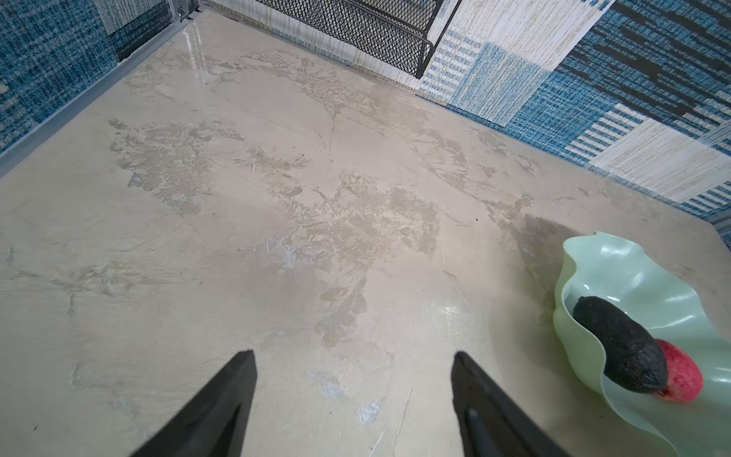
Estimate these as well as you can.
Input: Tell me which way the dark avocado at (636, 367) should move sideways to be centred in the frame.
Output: Left
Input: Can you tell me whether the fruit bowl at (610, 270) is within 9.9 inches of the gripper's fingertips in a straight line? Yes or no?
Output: No
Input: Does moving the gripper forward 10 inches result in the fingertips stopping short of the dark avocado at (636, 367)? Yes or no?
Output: No
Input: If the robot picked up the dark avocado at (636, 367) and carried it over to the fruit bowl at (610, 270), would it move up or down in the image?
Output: Up
